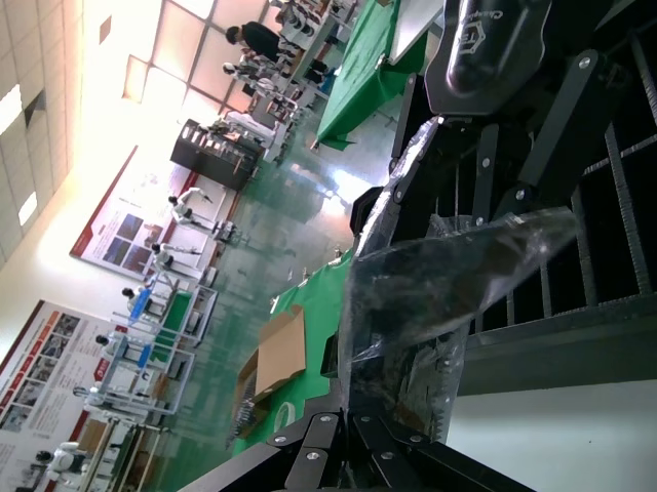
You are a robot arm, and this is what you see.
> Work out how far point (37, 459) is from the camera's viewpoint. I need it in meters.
5.640 meters
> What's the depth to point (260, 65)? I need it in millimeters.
5367 millimeters
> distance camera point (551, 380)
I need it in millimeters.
441 millimeters
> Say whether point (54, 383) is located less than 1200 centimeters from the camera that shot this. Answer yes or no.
yes
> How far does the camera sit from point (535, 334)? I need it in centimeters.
33.9 centimeters
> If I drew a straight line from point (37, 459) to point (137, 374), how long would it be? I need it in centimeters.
169.7 centimeters
